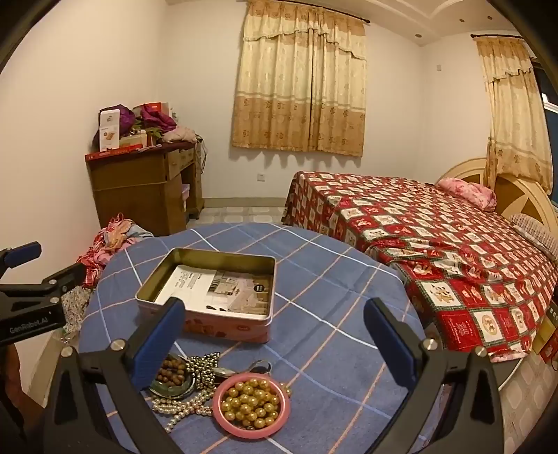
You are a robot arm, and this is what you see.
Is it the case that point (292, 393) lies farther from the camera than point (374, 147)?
no
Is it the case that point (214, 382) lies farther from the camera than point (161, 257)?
no
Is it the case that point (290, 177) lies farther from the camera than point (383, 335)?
yes
